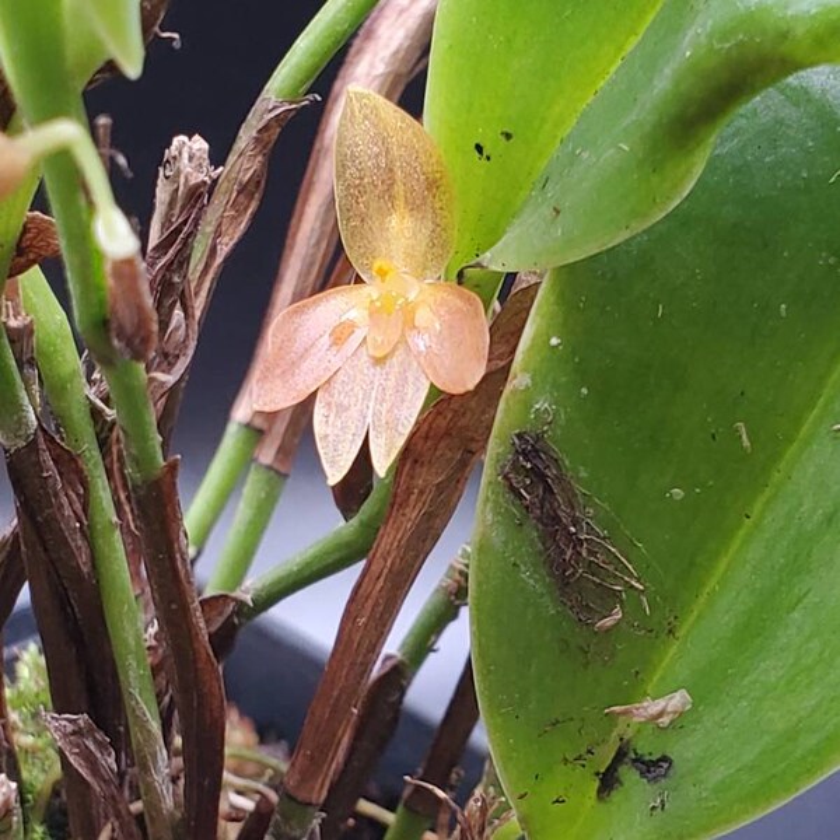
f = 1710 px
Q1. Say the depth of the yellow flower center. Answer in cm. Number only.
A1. 7.7

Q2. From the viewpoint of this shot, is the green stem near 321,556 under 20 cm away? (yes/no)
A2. yes

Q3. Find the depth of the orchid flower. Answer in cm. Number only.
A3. 7.7

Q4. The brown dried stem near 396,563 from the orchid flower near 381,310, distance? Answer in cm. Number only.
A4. 1.5

